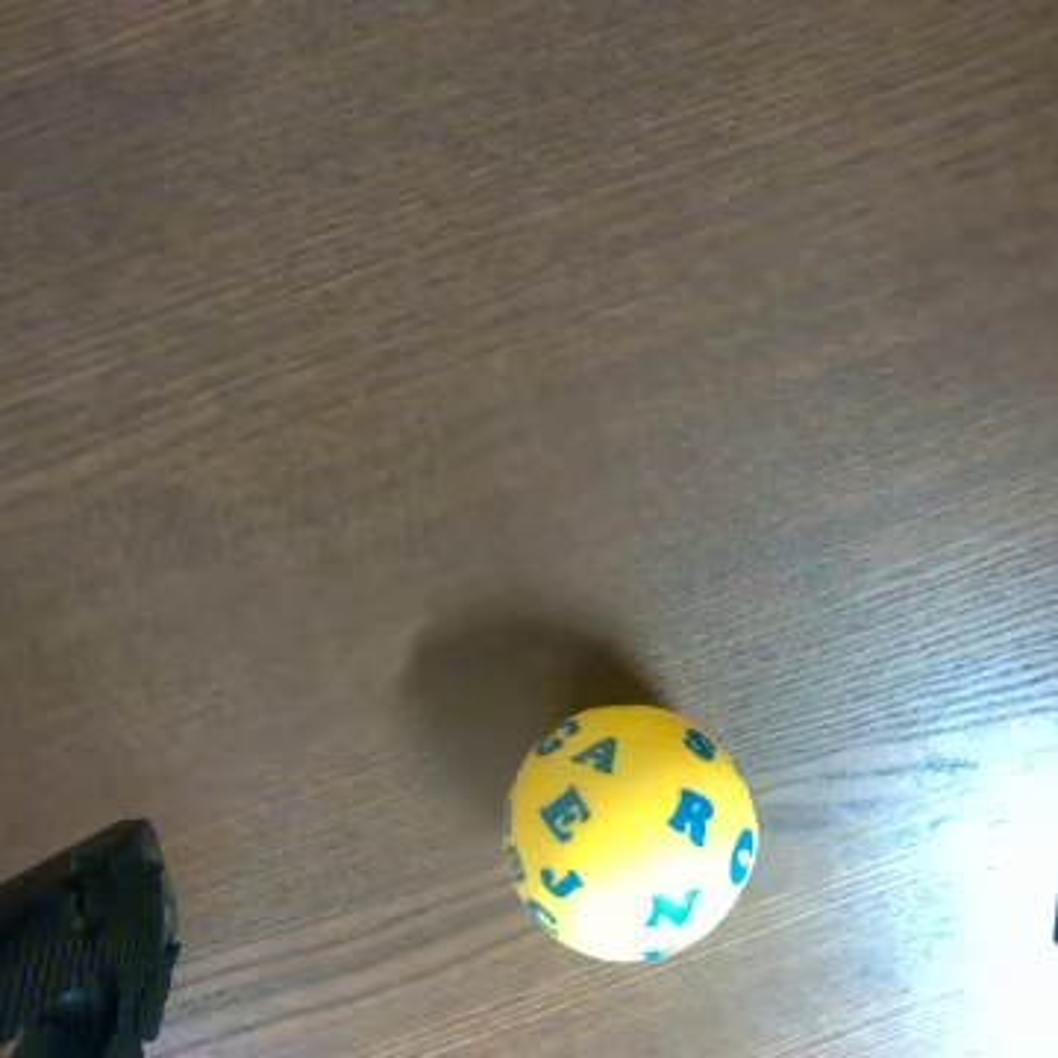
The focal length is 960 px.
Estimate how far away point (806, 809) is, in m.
0.30
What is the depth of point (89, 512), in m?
0.26
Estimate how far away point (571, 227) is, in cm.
26.3
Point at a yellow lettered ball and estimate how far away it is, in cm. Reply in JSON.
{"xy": [630, 824], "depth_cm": 22.7}
